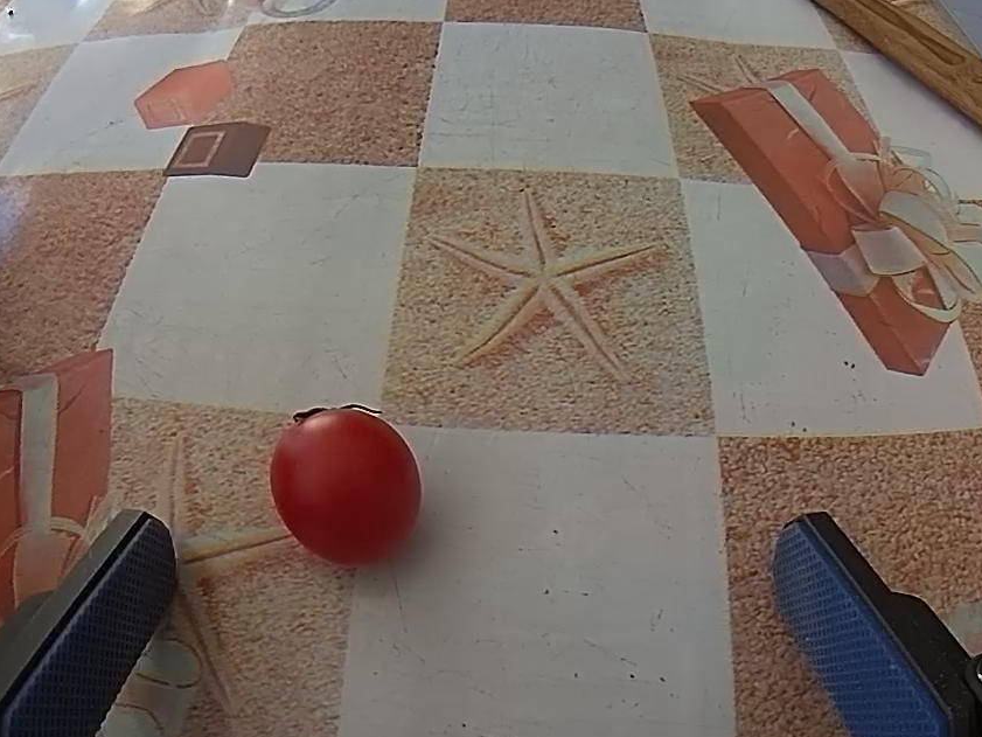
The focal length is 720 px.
Going by the picture, should the red tomato at (342, 473) be shifted right or left to make it more off-centre?
[A] right
[B] left
Answer: [B]
As a diptych made by cutting this image in two, which panel shows the red tomato at (342, 473), right or left?
[A] right
[B] left
Answer: [B]
